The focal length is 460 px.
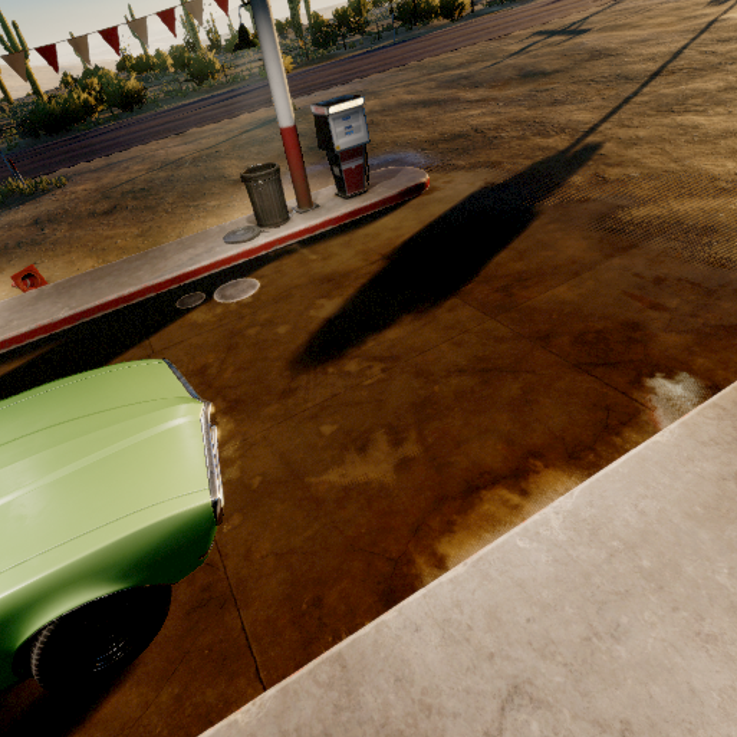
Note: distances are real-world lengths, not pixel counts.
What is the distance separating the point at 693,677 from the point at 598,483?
108 cm

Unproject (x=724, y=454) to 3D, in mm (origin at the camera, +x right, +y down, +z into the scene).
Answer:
(2294, 552, 3183)

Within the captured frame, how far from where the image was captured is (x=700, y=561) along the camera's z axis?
2688mm

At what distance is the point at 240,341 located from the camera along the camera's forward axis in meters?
5.40

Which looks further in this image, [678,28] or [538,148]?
[678,28]

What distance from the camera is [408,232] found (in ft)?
23.4

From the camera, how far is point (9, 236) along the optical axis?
32.1 feet

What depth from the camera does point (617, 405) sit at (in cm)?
388

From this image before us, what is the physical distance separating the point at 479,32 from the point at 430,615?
87.8 ft

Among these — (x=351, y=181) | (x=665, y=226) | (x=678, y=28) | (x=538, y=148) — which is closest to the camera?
(x=665, y=226)

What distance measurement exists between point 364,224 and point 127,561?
6.36 metres

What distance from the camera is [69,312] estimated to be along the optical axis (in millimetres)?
6248

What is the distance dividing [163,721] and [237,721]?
550mm

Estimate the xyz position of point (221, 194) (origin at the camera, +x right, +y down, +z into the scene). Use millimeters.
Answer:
(-3286, -3886, 9921)

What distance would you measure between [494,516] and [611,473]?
802 mm

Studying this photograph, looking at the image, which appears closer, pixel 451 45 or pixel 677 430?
pixel 677 430

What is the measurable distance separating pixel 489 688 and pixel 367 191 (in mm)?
7592

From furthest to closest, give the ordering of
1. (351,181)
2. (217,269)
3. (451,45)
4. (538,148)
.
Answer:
(451,45) → (538,148) → (351,181) → (217,269)

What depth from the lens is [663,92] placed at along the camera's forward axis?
10.5 meters

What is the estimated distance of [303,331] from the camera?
5.37 meters

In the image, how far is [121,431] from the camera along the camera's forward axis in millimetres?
2971

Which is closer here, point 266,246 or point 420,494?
point 420,494

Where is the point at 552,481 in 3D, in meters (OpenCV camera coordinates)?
(1.30, 0.80, 3.41)
